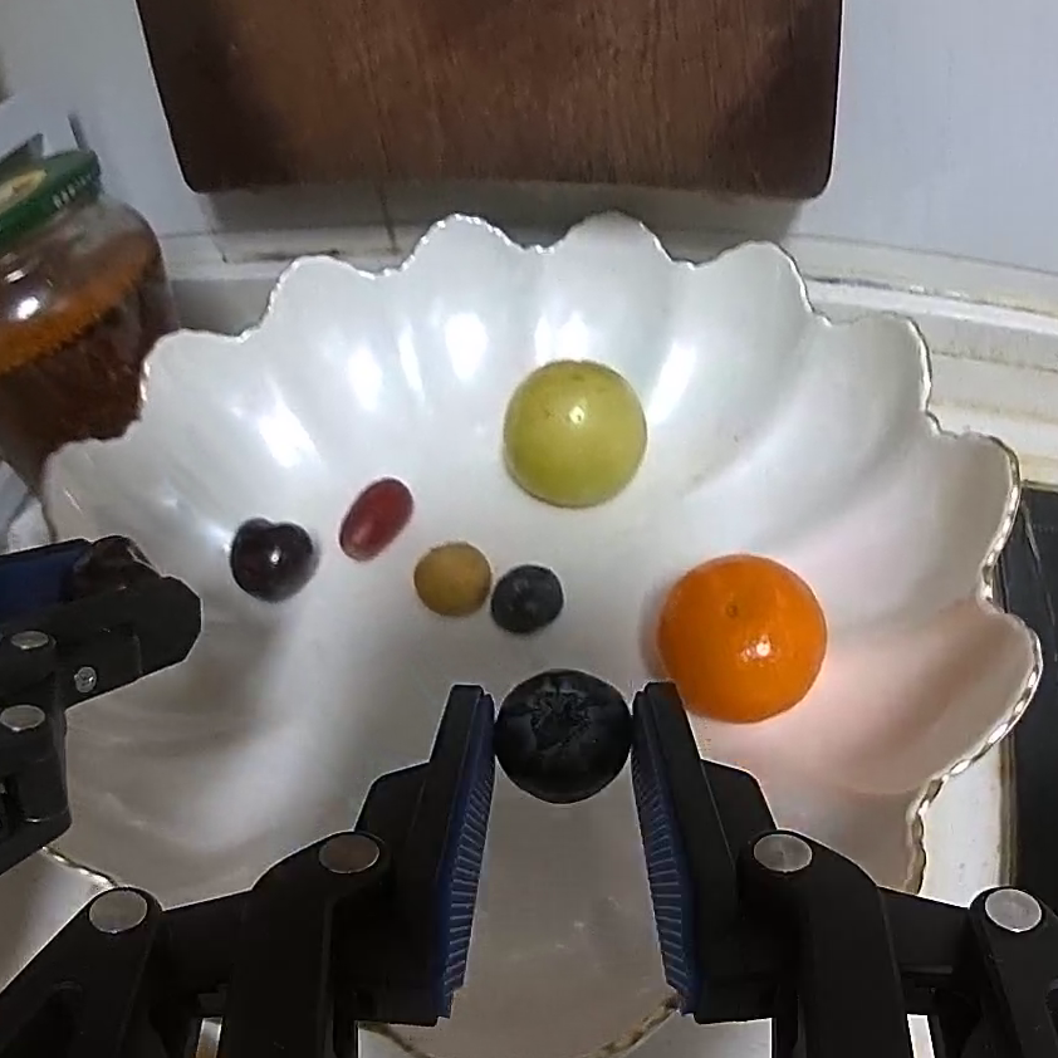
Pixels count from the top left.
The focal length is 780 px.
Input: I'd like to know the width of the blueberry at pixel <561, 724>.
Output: about 2.1 cm
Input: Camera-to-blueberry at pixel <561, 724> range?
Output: about 11.4 cm
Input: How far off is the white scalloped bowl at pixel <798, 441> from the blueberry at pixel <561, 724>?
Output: about 16.9 cm
